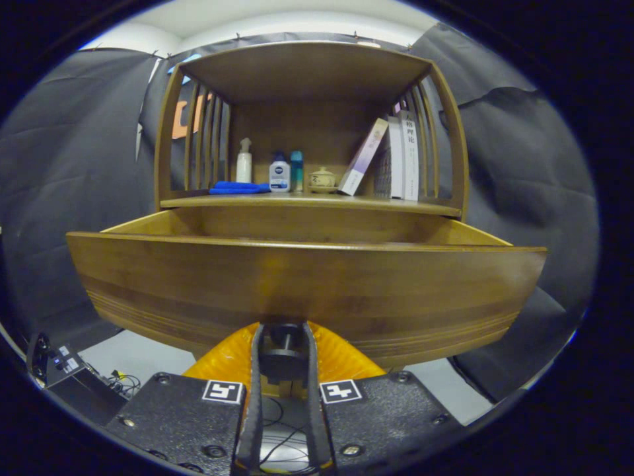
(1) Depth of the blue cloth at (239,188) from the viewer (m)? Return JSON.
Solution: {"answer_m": 0.505}
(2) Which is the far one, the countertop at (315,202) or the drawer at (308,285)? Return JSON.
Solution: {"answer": "countertop"}
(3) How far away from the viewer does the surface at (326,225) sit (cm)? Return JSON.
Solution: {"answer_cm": 42.4}
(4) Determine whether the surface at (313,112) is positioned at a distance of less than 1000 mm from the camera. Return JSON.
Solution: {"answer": true}
